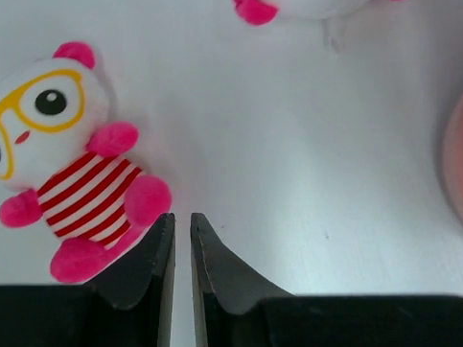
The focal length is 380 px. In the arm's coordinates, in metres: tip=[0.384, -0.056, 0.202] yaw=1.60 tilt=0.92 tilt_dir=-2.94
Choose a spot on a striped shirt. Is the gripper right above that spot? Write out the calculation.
Striped shirt: at (81, 198)
Spot straight below the gripper: (230, 203)
Offset right in the image ≈ -0.105 m
Offset up in the image ≈ 0.005 m
Image right, in the arm's axes = (cos(yaw), sin(yaw)) = (cos(1.60), sin(1.60)) = (-0.029, 1.000)
Image up, in the arm's axes = (-sin(yaw), cos(yaw)) = (-1.000, -0.029)
Move = offset right × image right + offset up × image up = -0.105 × (-0.029, 1.000) + 0.005 × (-1.000, -0.029) = (-0.002, -0.105) m
Goal = tip + move = (0.384, -0.056) + (-0.002, -0.105) = (0.382, -0.161) m
Distance to move = √((-0.002)² + (-0.105)²) = 0.105 m
Lined up (within 0.02 m)? 0.105 ≥ 0.02, so no
